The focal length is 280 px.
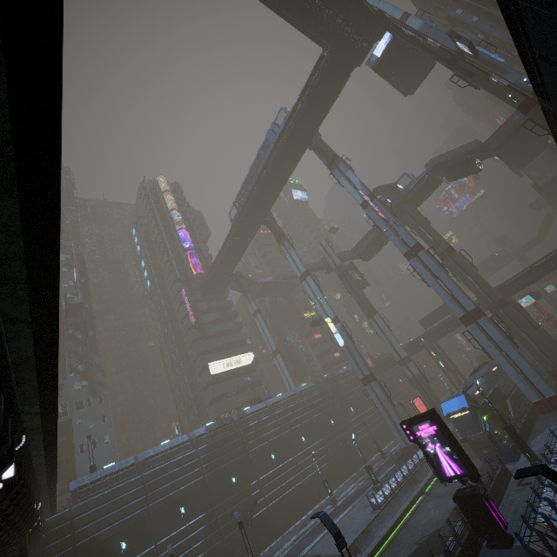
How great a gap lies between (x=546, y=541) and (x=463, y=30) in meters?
63.2

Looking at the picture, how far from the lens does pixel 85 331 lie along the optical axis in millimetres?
46406

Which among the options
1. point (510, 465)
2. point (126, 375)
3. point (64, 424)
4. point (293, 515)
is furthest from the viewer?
point (126, 375)

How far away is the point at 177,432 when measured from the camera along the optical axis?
4456 centimetres

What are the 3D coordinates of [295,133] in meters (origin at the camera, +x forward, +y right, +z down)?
(39.44, 2.40, -20.52)

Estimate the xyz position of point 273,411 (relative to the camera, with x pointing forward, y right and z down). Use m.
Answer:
(41.28, -0.71, 19.67)

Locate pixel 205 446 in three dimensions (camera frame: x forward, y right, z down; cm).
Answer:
(3359, -877, 2021)

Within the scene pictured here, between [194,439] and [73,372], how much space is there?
22899 millimetres

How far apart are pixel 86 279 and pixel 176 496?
43.5 metres

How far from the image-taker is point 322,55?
33.3 meters

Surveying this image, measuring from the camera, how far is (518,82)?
81.0 feet

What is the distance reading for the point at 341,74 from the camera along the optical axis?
35.5 metres

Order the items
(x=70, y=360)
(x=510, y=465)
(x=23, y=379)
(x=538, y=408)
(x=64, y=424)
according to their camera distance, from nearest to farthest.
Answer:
(x=23, y=379), (x=510, y=465), (x=538, y=408), (x=64, y=424), (x=70, y=360)

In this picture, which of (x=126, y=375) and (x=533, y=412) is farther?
(x=126, y=375)

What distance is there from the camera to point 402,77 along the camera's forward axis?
39.8 metres

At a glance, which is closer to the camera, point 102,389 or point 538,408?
point 538,408

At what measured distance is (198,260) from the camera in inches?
2611

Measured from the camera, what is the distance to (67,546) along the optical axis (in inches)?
931

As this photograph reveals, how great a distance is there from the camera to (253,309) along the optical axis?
57.4m

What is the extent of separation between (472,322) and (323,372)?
43745 mm

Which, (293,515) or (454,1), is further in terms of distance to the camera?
(454,1)

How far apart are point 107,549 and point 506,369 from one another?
3988 centimetres

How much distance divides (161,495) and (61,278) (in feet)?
133
